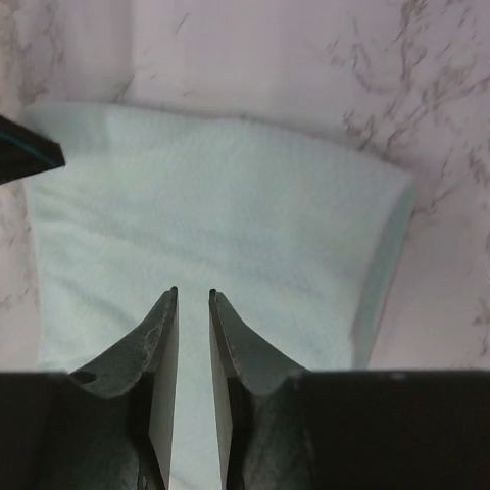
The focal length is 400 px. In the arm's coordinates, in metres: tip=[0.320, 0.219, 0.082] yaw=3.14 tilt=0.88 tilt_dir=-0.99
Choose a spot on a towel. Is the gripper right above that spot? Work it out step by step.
Towel: pixel (283, 219)
Going straight down, the gripper lands at: (269, 266)
Gap right in the image ~ 0.007 m
Gap up in the image ~ 0.024 m
Image right, in the arm's axes = (cos(yaw), sin(yaw)) = (cos(3.14), sin(3.14)) = (-1.000, 0.002)
Image up, in the arm's axes = (-sin(yaw), cos(yaw)) = (-0.002, -1.000)
Move = gap right * image right + gap up * image up = 0.007 * (-1.000, 0.002) + 0.024 * (-0.002, -1.000) = (-0.007, -0.024) m
Goal = tip + move = (0.320, 0.219) + (-0.007, -0.024) = (0.313, 0.195) m
Length of the move = sqrt((-0.007)**2 + (-0.024)**2) = 0.025 m
Lined up (within 0.02 m)? 0.025 >= 0.02, so no
